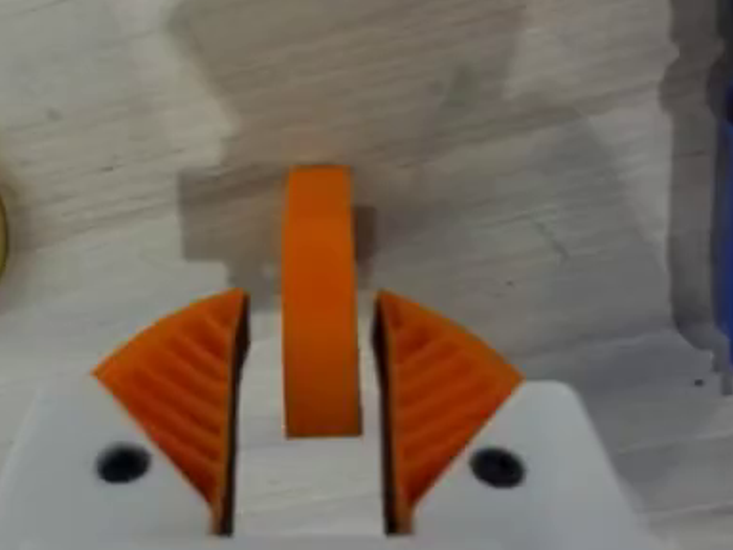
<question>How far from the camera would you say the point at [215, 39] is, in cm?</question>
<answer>20.9cm</answer>
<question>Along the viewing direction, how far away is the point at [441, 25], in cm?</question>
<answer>21.2cm</answer>
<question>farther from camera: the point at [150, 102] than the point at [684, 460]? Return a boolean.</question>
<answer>false</answer>
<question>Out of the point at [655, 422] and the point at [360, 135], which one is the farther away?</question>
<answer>the point at [655, 422]</answer>
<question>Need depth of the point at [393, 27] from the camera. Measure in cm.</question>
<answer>21.2cm</answer>
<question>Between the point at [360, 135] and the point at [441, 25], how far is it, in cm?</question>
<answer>4.1cm</answer>
